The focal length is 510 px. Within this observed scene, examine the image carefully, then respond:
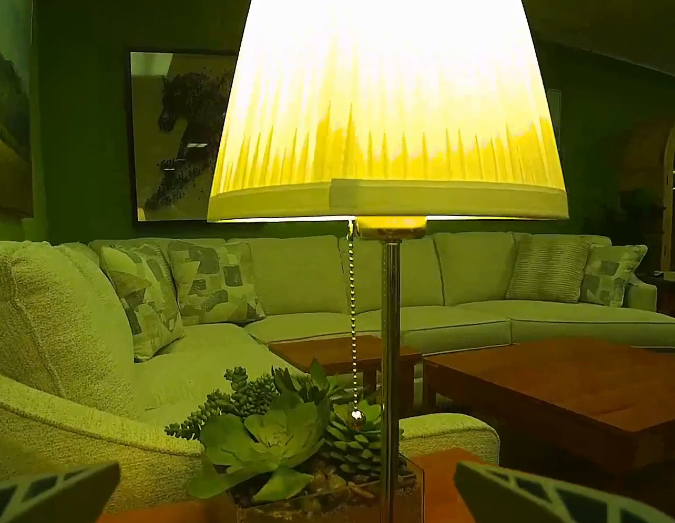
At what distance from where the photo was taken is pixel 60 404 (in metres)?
0.607

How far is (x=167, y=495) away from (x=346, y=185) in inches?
21.47

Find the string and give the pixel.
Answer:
[353, 331]

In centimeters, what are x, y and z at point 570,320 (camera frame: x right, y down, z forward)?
(122.0, 29.3, 267.8)

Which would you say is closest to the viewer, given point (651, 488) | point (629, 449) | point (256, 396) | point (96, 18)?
point (256, 396)

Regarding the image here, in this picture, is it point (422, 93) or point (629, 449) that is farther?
point (629, 449)

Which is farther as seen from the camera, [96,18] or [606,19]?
[606,19]

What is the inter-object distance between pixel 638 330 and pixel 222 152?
2.902 meters

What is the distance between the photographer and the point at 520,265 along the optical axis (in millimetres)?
3478

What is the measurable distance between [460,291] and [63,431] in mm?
2965

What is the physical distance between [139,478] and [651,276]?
3.435 m

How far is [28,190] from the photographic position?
1906mm

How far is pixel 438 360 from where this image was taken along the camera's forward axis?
201.2 cm

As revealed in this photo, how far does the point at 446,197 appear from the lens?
0.230 metres

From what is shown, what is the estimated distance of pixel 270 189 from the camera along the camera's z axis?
245 millimetres

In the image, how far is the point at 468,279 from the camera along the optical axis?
334.4cm

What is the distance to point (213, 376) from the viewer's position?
1.543 meters

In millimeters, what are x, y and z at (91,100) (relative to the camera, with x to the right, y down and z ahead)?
(-1342, -920, 2733)
